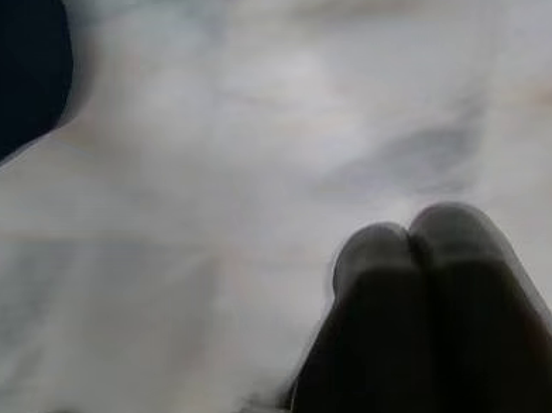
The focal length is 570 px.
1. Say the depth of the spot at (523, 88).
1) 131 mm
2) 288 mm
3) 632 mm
3
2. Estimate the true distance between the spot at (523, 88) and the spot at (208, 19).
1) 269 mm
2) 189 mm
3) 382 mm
3
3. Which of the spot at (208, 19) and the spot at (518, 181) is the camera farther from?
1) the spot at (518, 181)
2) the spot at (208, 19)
2
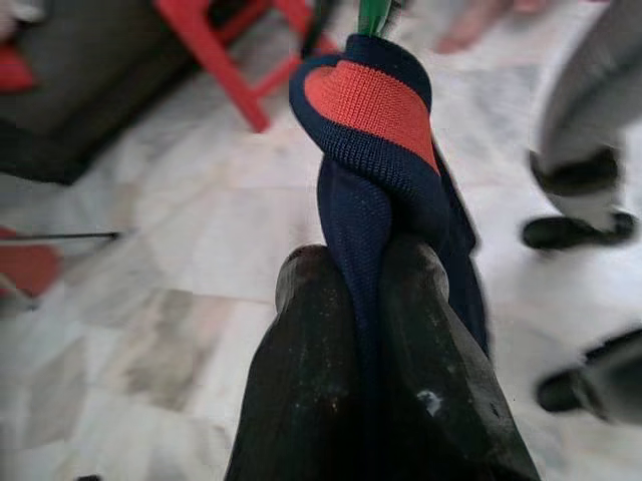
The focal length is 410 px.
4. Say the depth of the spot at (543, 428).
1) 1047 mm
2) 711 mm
2
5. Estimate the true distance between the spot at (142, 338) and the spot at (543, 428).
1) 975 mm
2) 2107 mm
1
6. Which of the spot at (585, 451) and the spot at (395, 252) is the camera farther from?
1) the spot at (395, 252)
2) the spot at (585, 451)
2
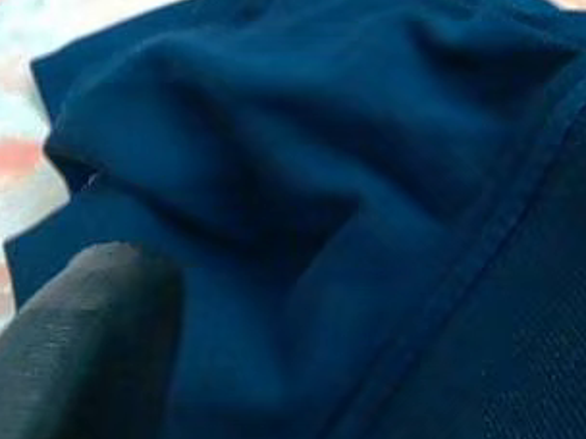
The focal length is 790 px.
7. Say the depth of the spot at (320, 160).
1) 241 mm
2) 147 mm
2
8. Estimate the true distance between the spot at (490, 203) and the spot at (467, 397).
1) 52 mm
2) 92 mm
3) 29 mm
3
